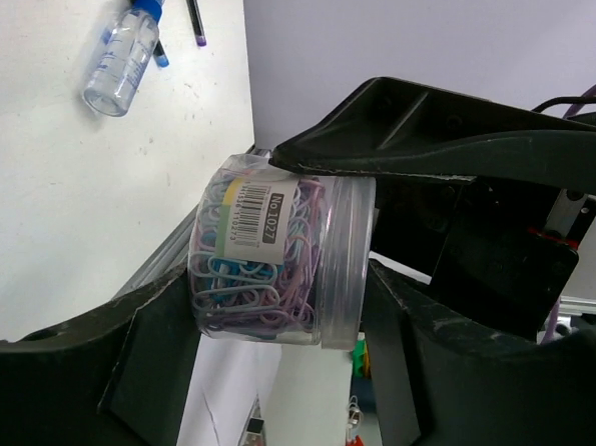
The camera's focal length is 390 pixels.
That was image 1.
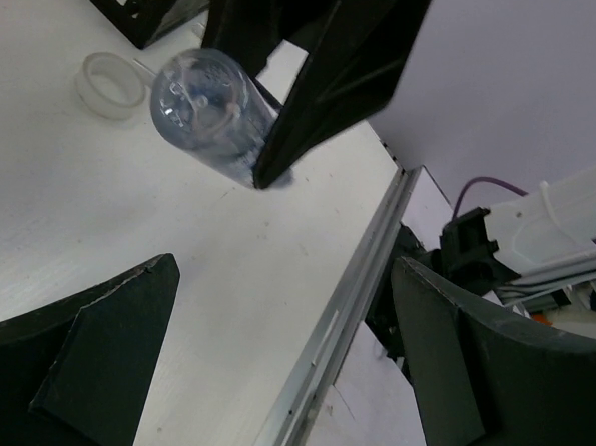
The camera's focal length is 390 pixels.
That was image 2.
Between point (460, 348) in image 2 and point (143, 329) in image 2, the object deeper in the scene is point (143, 329) in image 2.
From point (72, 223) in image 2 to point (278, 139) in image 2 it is 0.194 m.
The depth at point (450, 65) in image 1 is 0.671 m.
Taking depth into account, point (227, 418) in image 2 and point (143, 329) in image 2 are 0.206 m apart.
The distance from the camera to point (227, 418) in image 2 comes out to 0.292 m.
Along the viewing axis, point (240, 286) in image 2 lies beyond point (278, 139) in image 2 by 0.204 m.
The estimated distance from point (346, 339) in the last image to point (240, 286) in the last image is 0.138 m.
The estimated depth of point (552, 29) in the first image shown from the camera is 0.614 m.
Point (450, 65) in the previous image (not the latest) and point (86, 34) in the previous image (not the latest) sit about 0.583 m from each other.
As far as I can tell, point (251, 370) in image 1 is 0.800 m from the camera.
